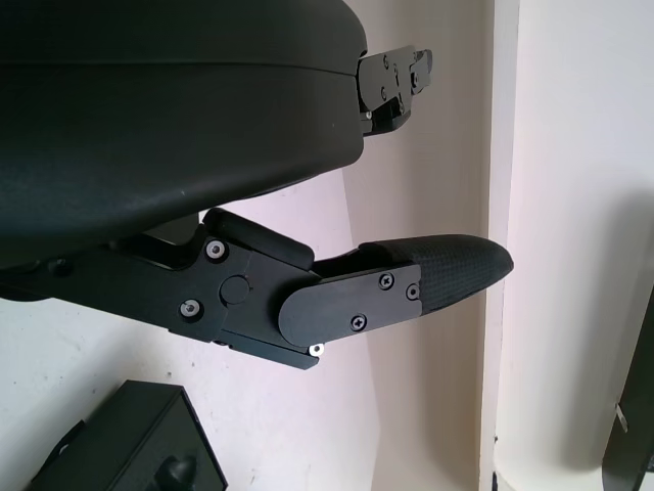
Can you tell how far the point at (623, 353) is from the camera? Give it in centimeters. approximately 55.6 centimeters
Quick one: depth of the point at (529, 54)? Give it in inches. approximately 17.1 inches
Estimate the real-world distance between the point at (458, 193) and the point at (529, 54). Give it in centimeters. approximately 16.8 centimeters
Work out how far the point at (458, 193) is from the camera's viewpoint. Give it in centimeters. approximately 49.7 centimeters
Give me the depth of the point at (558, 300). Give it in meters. approximately 0.540 meters
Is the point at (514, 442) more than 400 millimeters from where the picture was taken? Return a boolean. true
